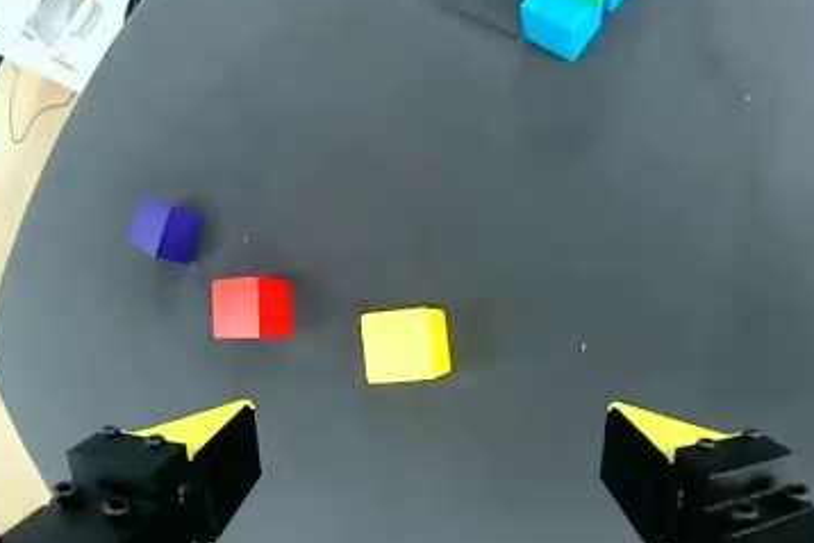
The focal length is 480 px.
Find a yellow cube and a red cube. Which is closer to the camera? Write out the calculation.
Yellow cube: pixel (408, 344), depth ≈ 19.3 cm
Red cube: pixel (255, 307), depth ≈ 21.6 cm
Compare the depths: 19.3 < 21.6
Closer: yellow cube
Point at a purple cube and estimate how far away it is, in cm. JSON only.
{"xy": [162, 230], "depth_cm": 24.2}
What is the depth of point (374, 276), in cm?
23.4
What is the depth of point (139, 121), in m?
0.305
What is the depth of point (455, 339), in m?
0.218
